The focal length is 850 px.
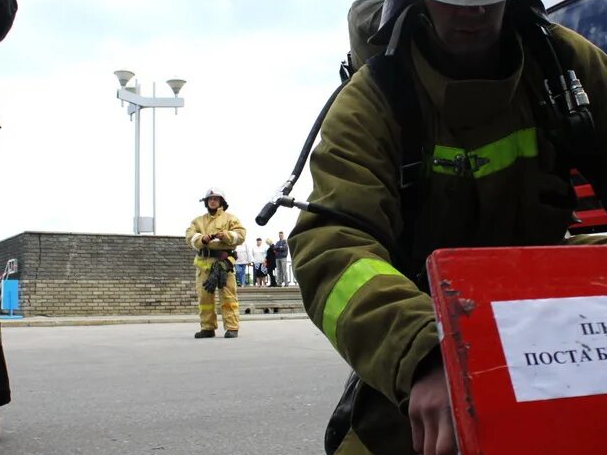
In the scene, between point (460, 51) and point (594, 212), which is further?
point (594, 212)

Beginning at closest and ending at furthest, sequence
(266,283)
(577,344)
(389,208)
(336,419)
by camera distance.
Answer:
(577,344) → (389,208) → (336,419) → (266,283)

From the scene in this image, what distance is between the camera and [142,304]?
1894cm

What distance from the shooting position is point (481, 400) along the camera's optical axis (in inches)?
42.7

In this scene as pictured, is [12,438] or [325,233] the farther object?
[12,438]

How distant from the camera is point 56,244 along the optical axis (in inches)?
715

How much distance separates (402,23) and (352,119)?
0.31 m

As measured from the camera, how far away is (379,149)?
5.85ft

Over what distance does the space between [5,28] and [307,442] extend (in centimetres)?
185

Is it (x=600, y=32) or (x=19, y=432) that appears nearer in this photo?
(x=19, y=432)

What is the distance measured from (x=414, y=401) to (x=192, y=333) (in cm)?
977

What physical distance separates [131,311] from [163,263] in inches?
52.3

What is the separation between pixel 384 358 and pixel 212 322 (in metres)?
8.55

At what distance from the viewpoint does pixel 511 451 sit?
1050 mm

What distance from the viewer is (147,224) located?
21483 mm

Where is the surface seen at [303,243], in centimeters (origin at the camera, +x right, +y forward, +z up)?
(0, 167, -3)

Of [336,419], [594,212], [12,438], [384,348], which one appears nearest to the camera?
[384,348]

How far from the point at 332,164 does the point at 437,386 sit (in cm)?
64

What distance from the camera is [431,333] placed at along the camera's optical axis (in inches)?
51.1

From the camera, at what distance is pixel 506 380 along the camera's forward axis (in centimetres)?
110

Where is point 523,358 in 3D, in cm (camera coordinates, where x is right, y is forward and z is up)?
(30, 113, -18)

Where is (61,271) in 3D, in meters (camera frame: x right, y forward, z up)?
(-5.09, 18.11, -0.93)

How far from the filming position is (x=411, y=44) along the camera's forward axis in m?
1.97
